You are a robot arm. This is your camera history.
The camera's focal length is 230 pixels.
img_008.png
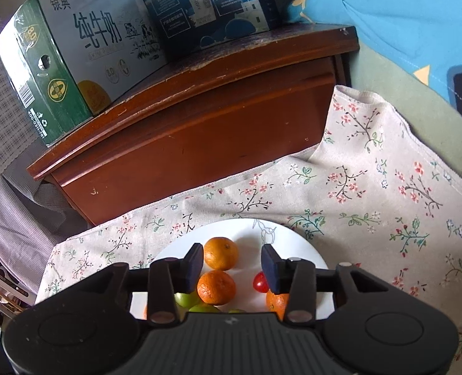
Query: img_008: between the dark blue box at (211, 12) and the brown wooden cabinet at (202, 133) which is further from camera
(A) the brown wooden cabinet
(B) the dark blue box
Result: (B)
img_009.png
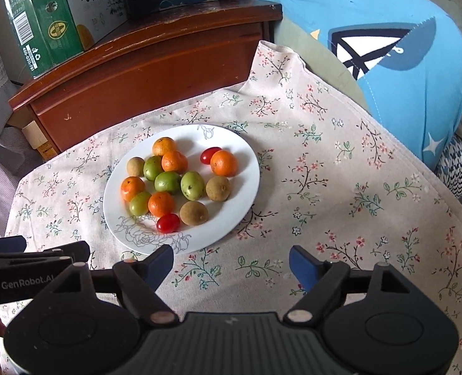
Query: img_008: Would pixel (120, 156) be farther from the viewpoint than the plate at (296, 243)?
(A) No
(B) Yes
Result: (B)
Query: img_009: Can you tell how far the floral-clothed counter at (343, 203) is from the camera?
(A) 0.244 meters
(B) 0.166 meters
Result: (A)
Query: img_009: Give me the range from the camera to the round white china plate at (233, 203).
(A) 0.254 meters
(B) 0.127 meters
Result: (A)
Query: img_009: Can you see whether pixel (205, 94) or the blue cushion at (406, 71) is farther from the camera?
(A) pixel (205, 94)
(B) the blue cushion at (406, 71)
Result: (A)
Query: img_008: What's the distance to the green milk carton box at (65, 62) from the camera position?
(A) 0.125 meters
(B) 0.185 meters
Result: (B)
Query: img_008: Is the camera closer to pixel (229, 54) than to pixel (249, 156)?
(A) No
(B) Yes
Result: (B)
